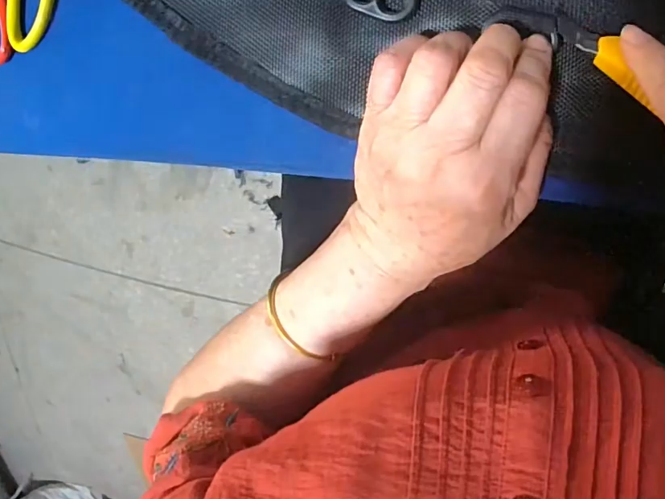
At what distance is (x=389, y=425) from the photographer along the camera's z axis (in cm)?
20.6

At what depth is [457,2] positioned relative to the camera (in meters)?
0.22

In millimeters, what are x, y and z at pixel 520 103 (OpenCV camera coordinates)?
(77, -62, 189)

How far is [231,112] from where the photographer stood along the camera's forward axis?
0.888ft

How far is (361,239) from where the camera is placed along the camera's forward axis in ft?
0.87

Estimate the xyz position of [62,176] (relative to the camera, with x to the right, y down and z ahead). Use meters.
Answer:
(-0.756, -0.183, 1.199)

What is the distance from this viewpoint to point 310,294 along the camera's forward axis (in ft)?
0.94

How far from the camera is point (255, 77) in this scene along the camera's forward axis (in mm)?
261

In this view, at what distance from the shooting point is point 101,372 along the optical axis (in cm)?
142.0

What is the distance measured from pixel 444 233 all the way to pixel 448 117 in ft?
0.19

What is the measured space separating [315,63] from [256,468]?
0.664ft

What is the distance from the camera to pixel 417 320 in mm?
331

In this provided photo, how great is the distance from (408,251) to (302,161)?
79mm

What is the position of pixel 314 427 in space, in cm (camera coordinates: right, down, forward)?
(-1.1, 8.2, 21.9)

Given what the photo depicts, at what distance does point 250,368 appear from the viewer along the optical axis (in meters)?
0.31
